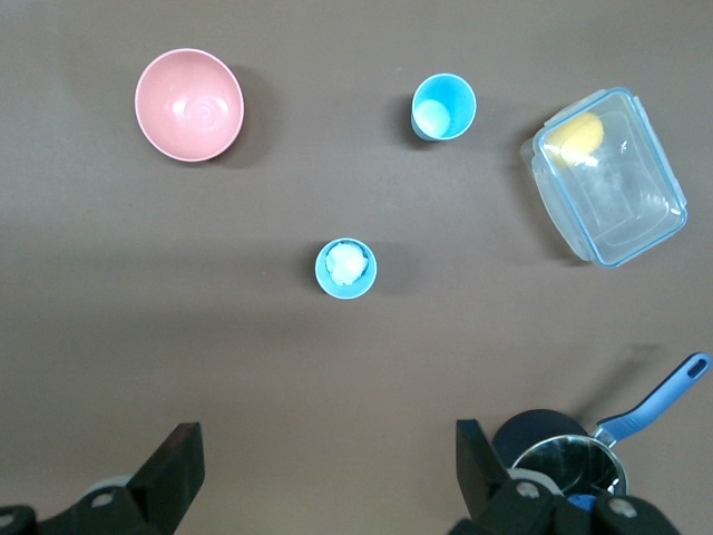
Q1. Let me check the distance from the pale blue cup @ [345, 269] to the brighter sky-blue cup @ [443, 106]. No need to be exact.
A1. 26 cm

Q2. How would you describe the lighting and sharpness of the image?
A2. The image is reasonably sharp and evenly lit, with soft shadows beside the objects.

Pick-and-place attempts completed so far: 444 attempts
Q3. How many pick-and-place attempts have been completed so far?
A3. 444 attempts

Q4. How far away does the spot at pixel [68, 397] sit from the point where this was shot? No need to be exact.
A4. 64 cm

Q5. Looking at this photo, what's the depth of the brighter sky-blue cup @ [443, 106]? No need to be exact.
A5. 58 cm

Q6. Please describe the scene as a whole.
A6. Several kitchen items are spread out on a plain greyish-brown surface, including a pink bowl, a blue cup, and a smaller blue container holding something white. A clear lidded container with a yellow object inside lies at the right, and a small pot with a blue handle is at the lower right. Dark gripper parts are visible along the bottom edge.

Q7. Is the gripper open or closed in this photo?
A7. It is open.

